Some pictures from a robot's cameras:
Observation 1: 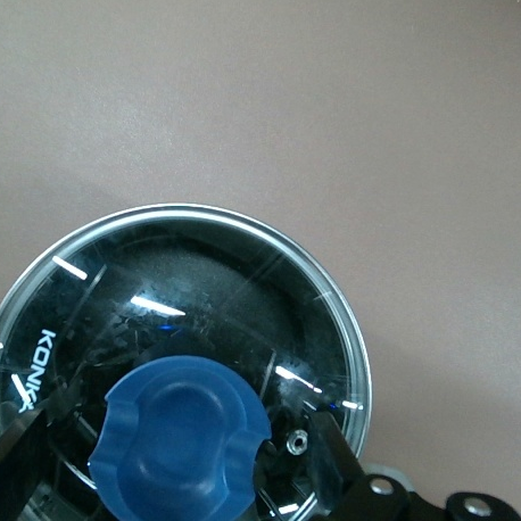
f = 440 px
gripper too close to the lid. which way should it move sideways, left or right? right
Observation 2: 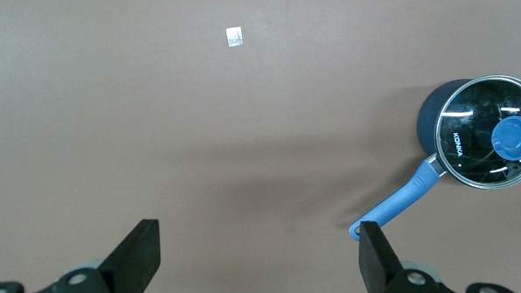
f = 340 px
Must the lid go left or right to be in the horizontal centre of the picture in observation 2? left
